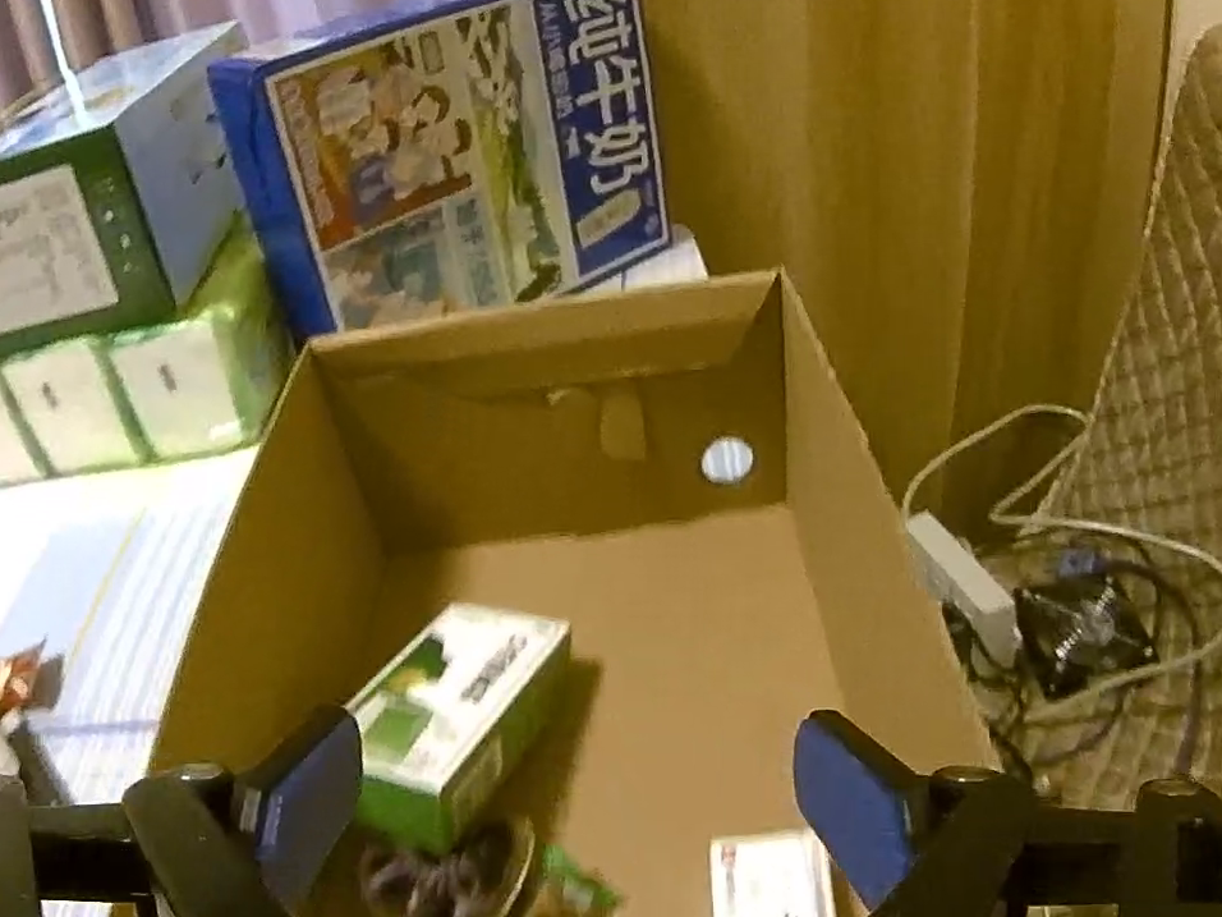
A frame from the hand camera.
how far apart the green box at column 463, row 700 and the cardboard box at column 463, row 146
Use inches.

14.3 inches

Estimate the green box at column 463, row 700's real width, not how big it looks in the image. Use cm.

6.1 centimeters

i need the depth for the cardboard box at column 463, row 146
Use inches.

22.0 inches

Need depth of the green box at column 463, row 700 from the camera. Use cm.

34.3 centimeters

